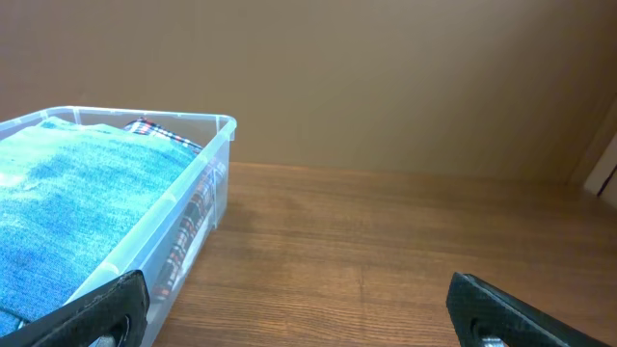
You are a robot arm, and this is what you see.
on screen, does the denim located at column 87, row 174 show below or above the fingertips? above
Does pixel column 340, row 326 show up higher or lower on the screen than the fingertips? lower
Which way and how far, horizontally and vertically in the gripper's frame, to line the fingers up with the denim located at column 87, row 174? 18.2 cm left; 3.8 cm down
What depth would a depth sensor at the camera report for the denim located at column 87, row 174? ~25.7 cm
